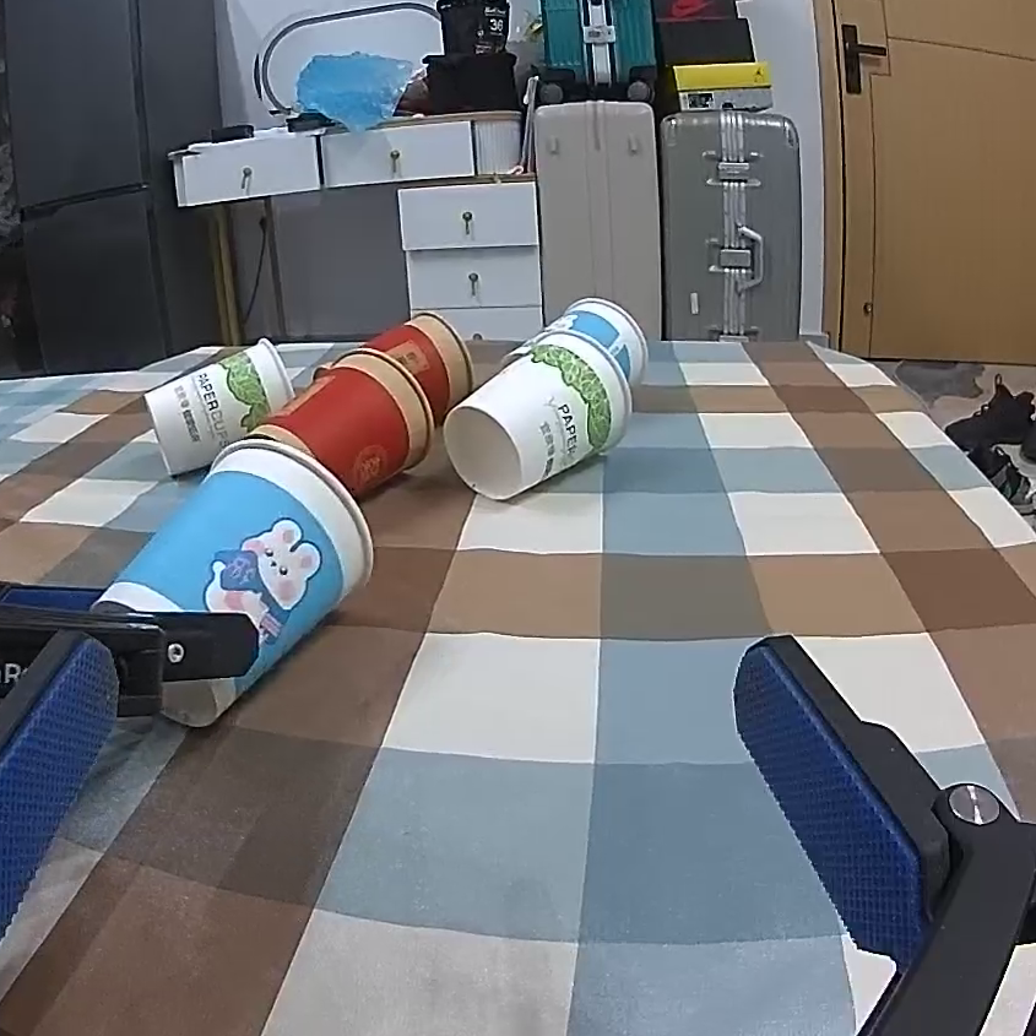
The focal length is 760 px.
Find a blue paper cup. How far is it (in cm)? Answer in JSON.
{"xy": [271, 542], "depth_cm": 24.4}
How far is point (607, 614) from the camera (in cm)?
27.7
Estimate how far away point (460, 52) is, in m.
1.735
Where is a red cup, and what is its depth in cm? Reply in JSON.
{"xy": [361, 415], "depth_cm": 36.8}
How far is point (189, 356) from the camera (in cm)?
76.4
